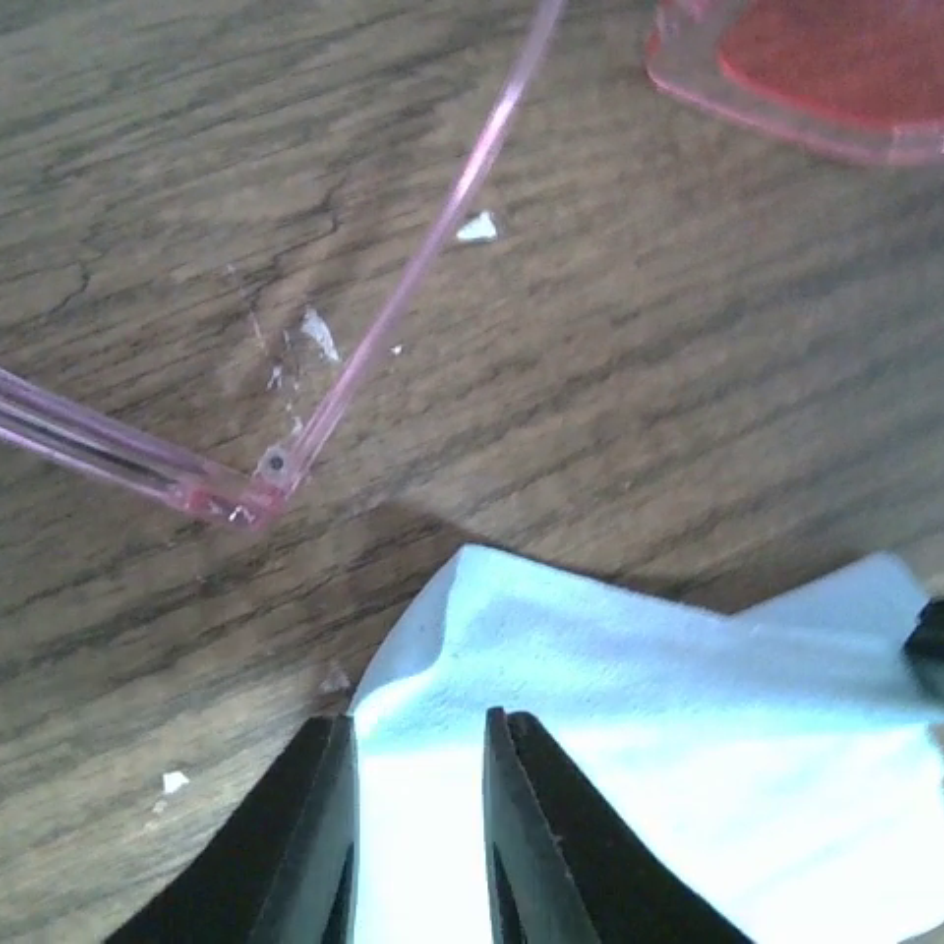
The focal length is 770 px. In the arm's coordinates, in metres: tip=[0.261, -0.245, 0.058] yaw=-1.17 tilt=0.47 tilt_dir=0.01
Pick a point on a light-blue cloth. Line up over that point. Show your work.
Light-blue cloth: at (730, 771)
Where the gripper would land: (374, 671)
Offset right in the picture ≈ 0.076 m
Offset up in the picture ≈ -0.028 m
Picture right, in the arm's axes = (cos(yaw), sin(yaw)) = (cos(-1.17), sin(-1.17)) = (0.390, -0.921)
Picture up, in the arm's axes = (-sin(yaw), cos(yaw)) = (0.921, 0.390)
Move = offset right × picture right + offset up × picture up = 0.076 × (0.390, -0.921) + (-0.028) × (0.921, 0.390) = (0.004, -0.081) m
Target = tip + move = (0.261, -0.245) + (0.004, -0.081) = (0.265, -0.326) m
Distance to move = √(0.004² + (-0.081)²) = 0.081 m
Lined up before moving (within 0.02 m)? 0.081 ≥ 0.02, so no
